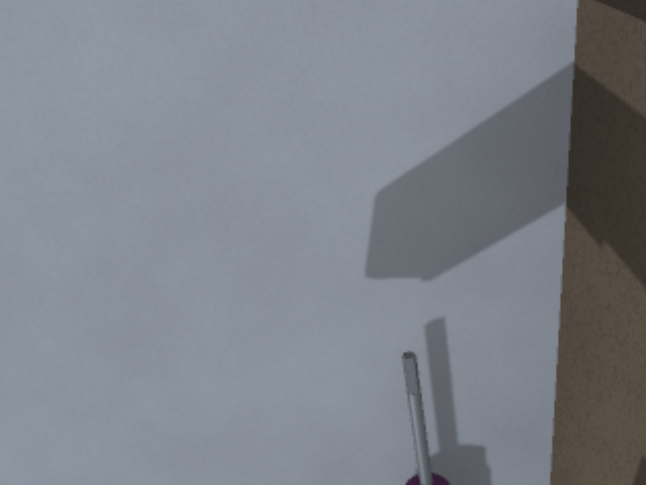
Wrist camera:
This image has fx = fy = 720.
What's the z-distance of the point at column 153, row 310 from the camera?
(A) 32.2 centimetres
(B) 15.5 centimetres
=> (B) 15.5 centimetres
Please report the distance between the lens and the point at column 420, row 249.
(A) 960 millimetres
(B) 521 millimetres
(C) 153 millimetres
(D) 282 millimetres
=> (C) 153 millimetres
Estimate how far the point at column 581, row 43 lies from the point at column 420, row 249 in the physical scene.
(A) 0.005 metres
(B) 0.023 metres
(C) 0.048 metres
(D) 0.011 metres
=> (C) 0.048 metres
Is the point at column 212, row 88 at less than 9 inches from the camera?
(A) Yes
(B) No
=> (A) Yes
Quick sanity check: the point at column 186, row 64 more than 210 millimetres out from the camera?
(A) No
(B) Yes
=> (A) No
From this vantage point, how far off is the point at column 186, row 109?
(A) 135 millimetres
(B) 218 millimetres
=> (A) 135 millimetres
